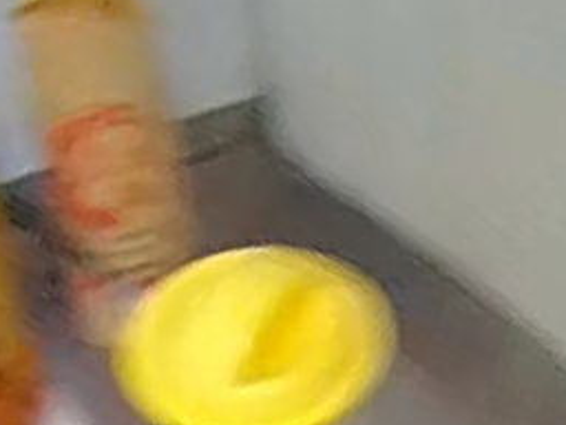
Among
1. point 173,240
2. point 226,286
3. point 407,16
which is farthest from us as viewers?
point 173,240

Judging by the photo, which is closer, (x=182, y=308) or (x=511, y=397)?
(x=182, y=308)

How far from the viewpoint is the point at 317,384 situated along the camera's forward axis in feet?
1.786

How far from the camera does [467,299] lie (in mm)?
698

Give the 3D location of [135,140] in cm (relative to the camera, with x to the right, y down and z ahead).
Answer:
(-8.2, -4.0, 72.7)

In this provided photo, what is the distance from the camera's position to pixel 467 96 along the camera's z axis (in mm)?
684

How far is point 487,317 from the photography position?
70.2cm

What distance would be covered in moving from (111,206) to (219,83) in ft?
0.539

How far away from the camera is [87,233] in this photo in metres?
0.739

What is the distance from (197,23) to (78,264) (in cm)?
19.1

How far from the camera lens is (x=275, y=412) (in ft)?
1.762

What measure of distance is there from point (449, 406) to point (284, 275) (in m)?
0.205

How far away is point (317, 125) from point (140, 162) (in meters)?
0.152

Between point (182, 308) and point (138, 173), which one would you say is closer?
point (182, 308)

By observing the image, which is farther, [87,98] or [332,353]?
[87,98]

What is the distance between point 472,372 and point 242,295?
0.701 ft

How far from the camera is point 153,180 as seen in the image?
747mm

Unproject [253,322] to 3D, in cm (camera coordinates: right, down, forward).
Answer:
(-1.2, 4.5, 53.1)

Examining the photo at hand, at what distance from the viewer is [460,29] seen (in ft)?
2.192

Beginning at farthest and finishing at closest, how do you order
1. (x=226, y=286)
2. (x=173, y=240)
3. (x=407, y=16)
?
1. (x=173, y=240)
2. (x=407, y=16)
3. (x=226, y=286)

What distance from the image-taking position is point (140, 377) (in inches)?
21.09

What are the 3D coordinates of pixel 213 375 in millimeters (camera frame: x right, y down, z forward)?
(-28, 66, 527)

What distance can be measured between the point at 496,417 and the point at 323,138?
22.3 centimetres
